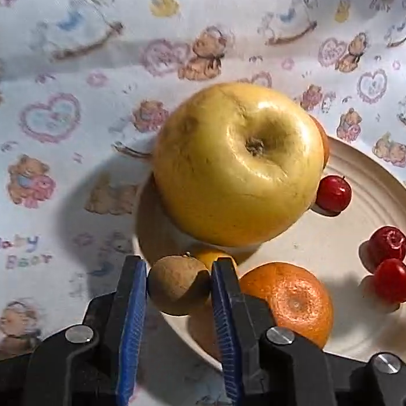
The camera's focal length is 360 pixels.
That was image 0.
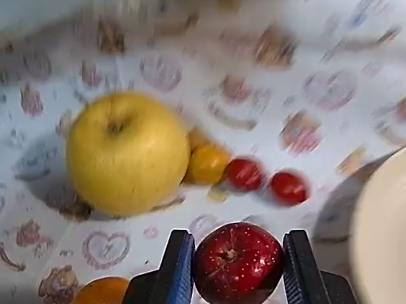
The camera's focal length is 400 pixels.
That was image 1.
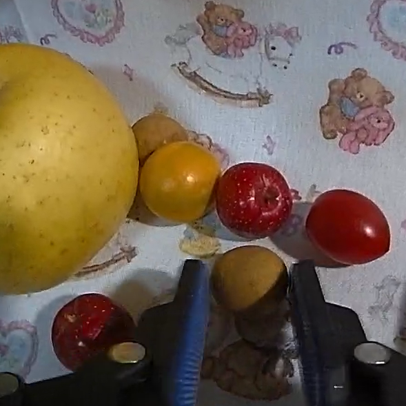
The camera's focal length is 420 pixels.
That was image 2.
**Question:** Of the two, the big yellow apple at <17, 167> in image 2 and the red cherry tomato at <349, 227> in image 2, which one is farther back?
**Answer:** The red cherry tomato.

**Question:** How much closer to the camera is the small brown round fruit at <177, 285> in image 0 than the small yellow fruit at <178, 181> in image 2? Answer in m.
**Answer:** 0.026 m.

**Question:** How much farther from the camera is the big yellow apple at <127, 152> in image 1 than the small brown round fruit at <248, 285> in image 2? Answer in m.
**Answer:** 0.121 m.

